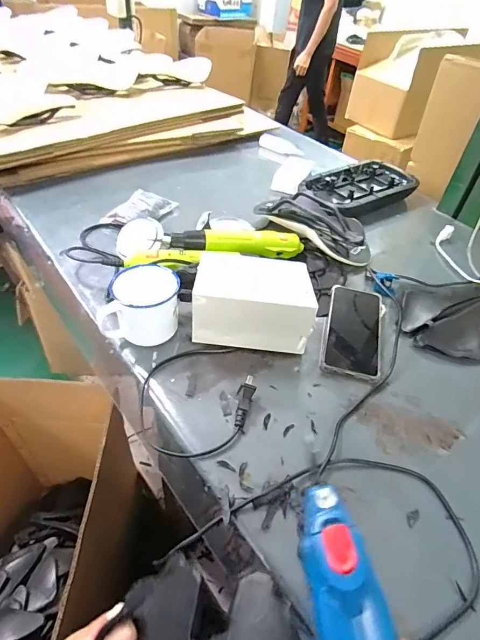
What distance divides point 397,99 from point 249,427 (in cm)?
191.9

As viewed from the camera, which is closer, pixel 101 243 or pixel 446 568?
pixel 446 568

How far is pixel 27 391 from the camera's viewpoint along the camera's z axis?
0.968 metres

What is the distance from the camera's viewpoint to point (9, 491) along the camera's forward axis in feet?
3.209

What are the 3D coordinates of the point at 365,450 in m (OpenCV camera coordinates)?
(0.147, 0.152, 0.460)

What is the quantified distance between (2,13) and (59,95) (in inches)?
31.98

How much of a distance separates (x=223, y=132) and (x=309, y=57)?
6.174 feet

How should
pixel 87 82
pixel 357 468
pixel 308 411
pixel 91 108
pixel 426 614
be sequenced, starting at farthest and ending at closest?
pixel 87 82 → pixel 91 108 → pixel 308 411 → pixel 357 468 → pixel 426 614

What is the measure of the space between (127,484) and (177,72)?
1.191 meters

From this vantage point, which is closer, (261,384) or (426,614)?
(426,614)

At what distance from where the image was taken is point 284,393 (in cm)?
51.1

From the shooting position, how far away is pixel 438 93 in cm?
84.7

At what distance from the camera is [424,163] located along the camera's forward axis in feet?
3.020

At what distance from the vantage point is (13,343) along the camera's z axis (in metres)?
1.604

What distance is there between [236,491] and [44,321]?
36.88 inches

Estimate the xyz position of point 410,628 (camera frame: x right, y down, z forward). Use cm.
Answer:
(15.1, 27.3, 34.9)

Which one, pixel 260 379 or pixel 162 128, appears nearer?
pixel 260 379

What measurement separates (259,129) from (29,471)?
3.694 ft

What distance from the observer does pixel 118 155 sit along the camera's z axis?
90.3 centimetres

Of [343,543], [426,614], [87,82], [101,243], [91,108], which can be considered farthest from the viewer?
[87,82]

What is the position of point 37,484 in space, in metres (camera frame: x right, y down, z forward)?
(-0.582, 0.473, 1.136)

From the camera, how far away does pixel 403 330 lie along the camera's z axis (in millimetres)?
606

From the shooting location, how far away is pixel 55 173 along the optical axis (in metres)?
0.858
